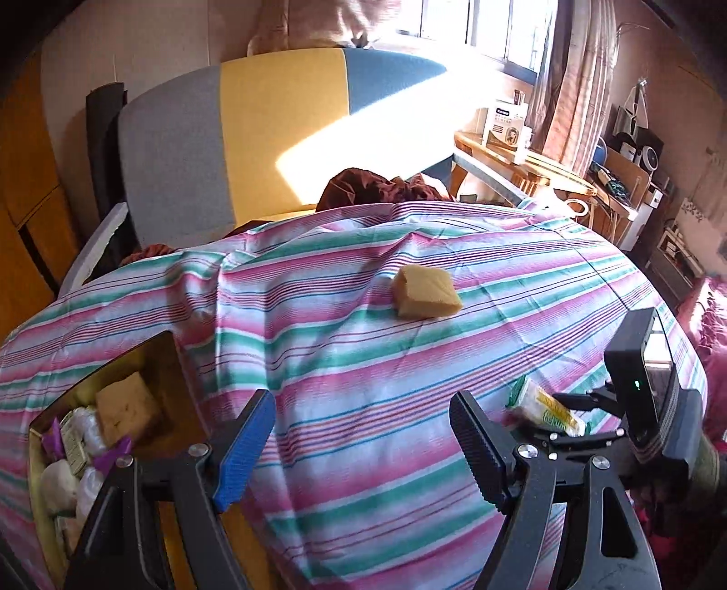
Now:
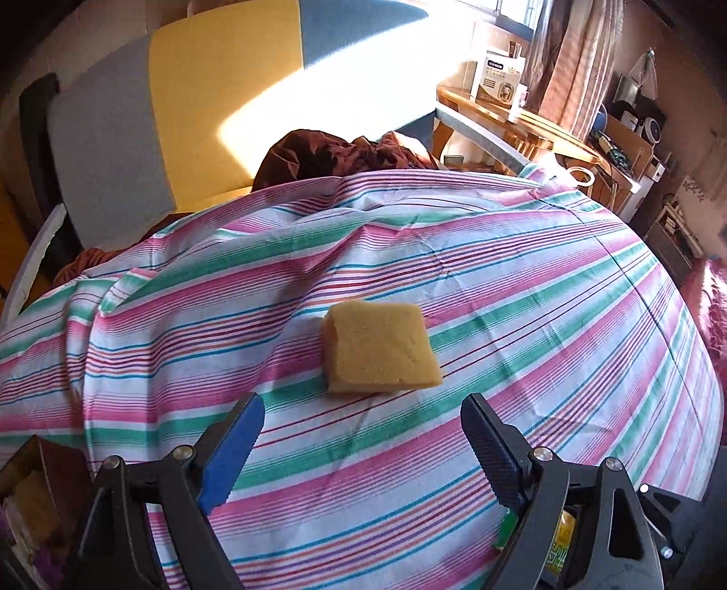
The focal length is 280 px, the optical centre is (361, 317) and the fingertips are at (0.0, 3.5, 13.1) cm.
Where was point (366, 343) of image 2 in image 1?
[423, 284]
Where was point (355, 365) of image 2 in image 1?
[417, 293]
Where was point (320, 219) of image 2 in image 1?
[389, 226]
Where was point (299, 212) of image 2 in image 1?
[366, 223]
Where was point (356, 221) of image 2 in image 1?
[409, 228]
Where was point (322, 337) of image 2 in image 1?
[392, 288]
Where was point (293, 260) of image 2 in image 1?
[372, 247]
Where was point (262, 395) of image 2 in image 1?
[361, 311]
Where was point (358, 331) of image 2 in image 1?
[418, 277]
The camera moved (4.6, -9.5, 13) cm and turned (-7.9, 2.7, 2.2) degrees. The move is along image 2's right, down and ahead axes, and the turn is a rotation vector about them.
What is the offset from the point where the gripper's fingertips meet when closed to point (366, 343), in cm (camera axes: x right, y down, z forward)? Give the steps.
In image 1: (423, 284)
Lens distortion: small
With the camera's turn undone = (423, 284) rotated by (7.9, -2.7, -2.2) degrees = (409, 242)
Parallax in y = 242 − 343 = -101 px
Pixels from centre = 242 − 317 = -75 px
Depth = (focal length × move down − pixels from centre × move ahead) ÷ parallax = (280 × (-9.5) − (-75) × 13) ÷ (-101) = (-2660 − (-975)) ÷ (-101) = -1685 ÷ (-101) = 16.7 cm
Right of the camera = (x − centre x) × depth ÷ focal length = (366 − 361) × 16.7 ÷ 280 = 0.3 cm
Down from the camera = (y − centre y) × depth ÷ focal length = (343 − 317) × 16.7 ÷ 280 = 1.6 cm
Offset = (right, down, depth) − fingertips = (0.3, 1.6, 16.7) − (0.0, 3.5, 13.1) = (0.3, -1.9, 3.6) cm
Is that point where the fingertips would close? no
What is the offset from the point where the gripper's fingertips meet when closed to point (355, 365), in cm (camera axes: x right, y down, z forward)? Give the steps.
In image 1: (417, 293)
Lens distortion: small
With the camera's turn undone = (417, 293) rotated by (7.9, -2.7, -2.2) degrees = (403, 252)
Parallax in y = 252 − 365 = -113 px
Pixels from centre = 252 − 317 = -65 px
Depth = (focal length × move down − pixels from centre × move ahead) ÷ parallax = (280 × (-9.5) − (-65) × 13) ÷ (-113) = (-2660 − (-845)) ÷ (-113) = -1815 ÷ (-113) = 16.1 cm
Right of the camera = (x − centre x) × depth ÷ focal length = (355 − 361) × 16.1 ÷ 280 = -0.3 cm
Down from the camera = (y − centre y) × depth ÷ focal length = (365 − 317) × 16.1 ÷ 280 = 2.8 cm
Offset = (right, down, depth) − fingertips = (-0.3, 2.8, 16.1) − (0.0, 3.5, 13.1) = (-0.3, -0.7, 3.0) cm
Is that point where the fingertips would close? no
